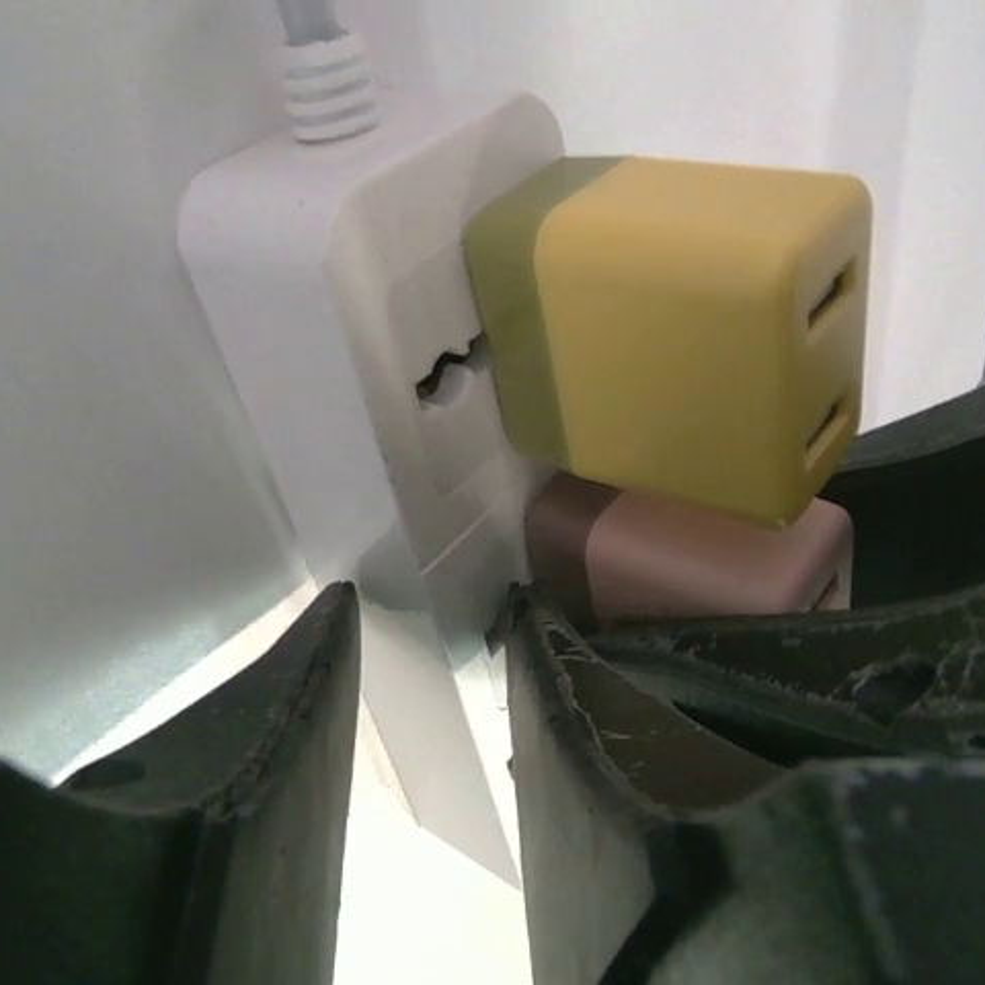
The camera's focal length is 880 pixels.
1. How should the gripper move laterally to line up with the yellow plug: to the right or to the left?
right
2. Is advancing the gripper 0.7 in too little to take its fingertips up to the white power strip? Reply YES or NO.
NO.
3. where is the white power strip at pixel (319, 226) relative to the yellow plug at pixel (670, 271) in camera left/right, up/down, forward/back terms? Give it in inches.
1.6 left / 0.2 up / 0.0 forward
